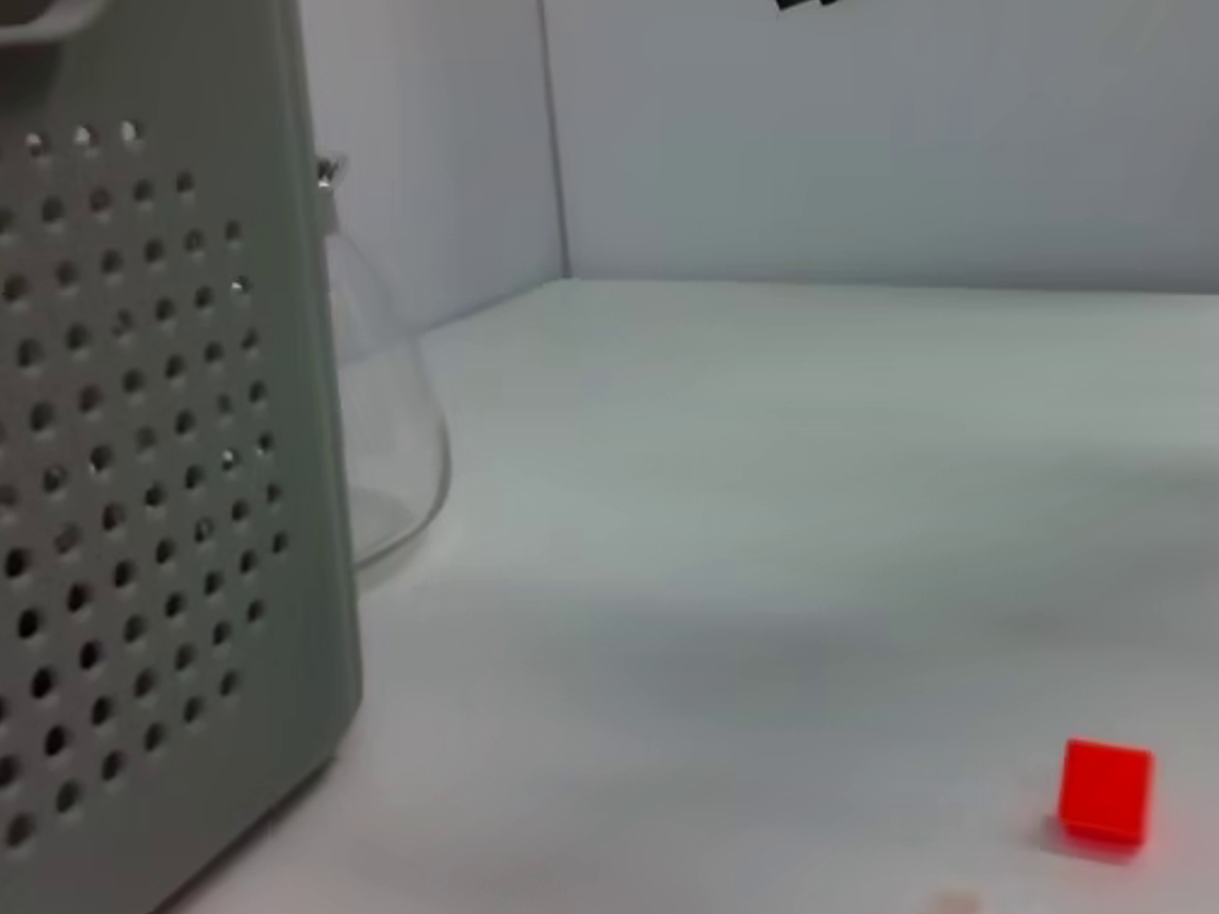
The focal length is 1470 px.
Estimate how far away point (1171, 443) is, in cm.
50.5
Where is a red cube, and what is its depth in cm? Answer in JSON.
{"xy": [1104, 806], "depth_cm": 28.1}
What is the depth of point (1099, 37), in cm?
72.3
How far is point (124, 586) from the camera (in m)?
0.252
